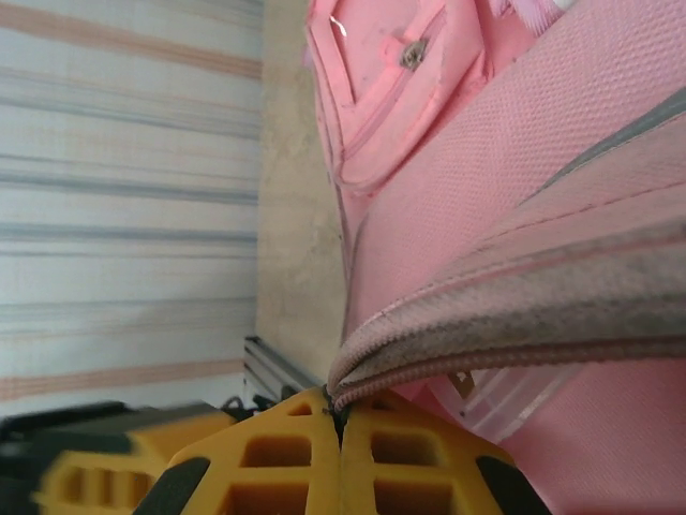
Looking at this photo, what's the depth of point (488, 70), in m?
Answer:
Roughly 0.165 meters.
Next, the distance between point (159, 44) and point (435, 43). Give it in m.
Answer:
Just about 0.640 meters.
Estimate how far from the lens point (69, 97) is. Give it in m.
Answer:
The depth is 0.615 meters.
Estimate the distance from the camera to point (159, 44). Give it in m.
Answer:
It's roughly 0.665 meters from the lens.
How far into the scene is point (560, 279), counting from the camera, in m?
Answer:
About 0.056 meters.
What's the distance to point (187, 121) from the camera position, in m?
Answer:
Around 0.691 meters.
